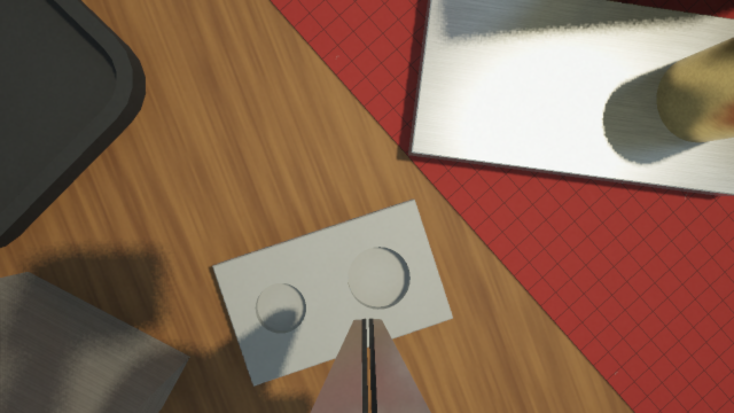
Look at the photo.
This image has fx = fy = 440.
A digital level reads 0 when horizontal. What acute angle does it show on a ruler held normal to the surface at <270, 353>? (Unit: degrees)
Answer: 90 degrees
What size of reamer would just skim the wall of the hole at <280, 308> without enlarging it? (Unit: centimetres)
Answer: 2.0 centimeters
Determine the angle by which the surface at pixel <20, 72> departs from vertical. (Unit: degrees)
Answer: 90 degrees
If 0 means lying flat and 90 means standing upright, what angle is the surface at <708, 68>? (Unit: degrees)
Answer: 90 degrees
